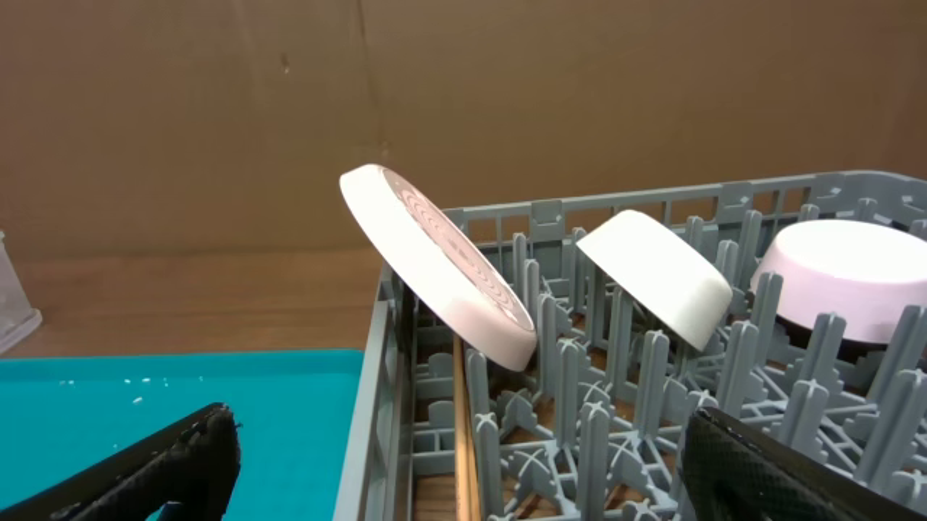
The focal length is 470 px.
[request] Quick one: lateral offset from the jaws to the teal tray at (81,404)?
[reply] Left: 31.7 centimeters
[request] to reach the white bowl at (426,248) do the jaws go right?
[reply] Nope
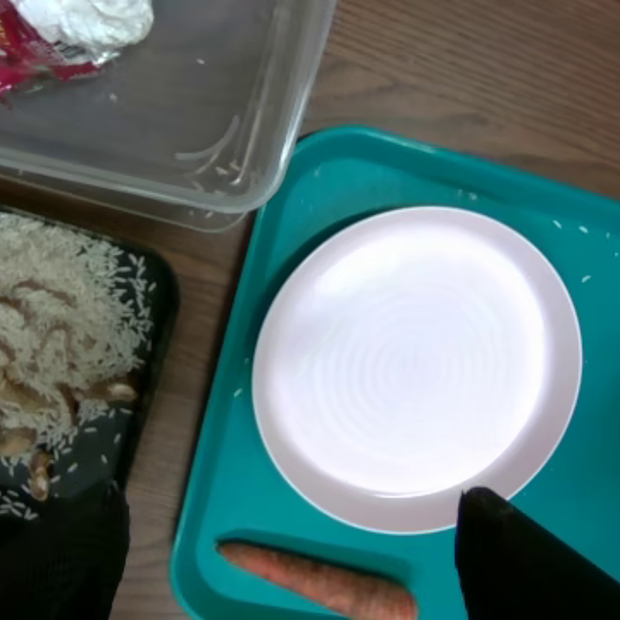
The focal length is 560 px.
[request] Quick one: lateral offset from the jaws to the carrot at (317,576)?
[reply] Right: 1.4 centimeters
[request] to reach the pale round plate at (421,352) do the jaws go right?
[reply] Yep
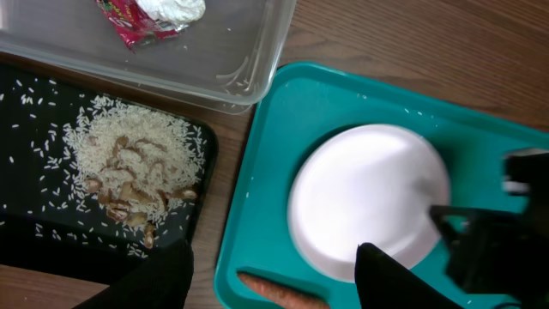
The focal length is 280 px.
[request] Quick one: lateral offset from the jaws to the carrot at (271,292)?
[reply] Left: 0.4 centimeters
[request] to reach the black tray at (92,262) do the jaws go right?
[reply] Nope
